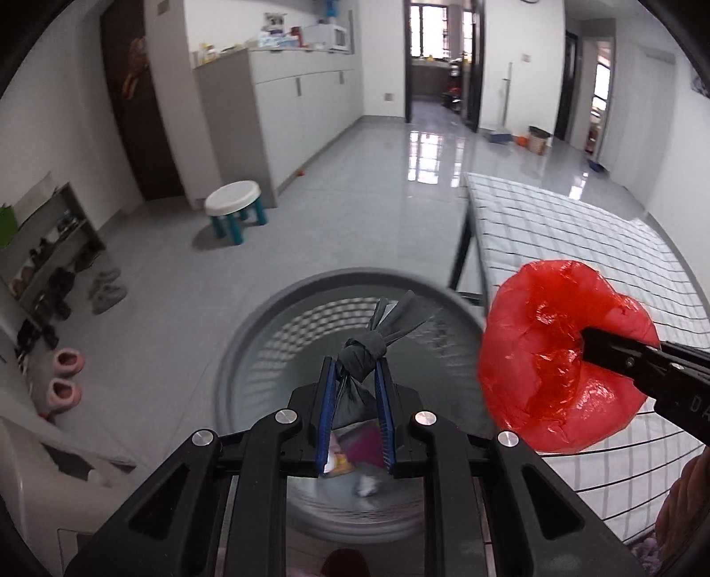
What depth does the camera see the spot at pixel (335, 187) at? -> Its depth is about 56.7 in.
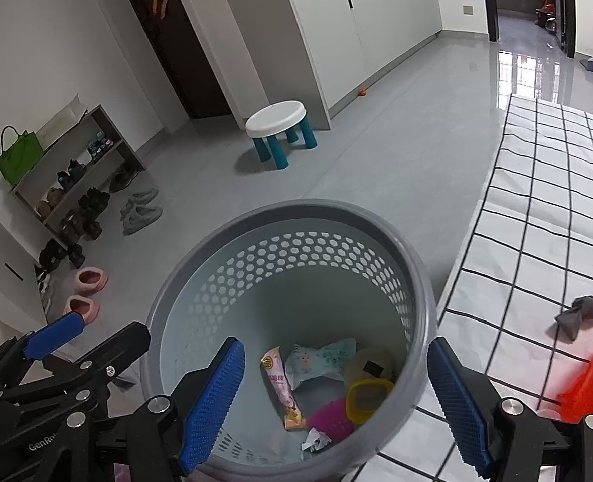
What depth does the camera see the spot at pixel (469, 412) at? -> Its depth is about 2.6 in.
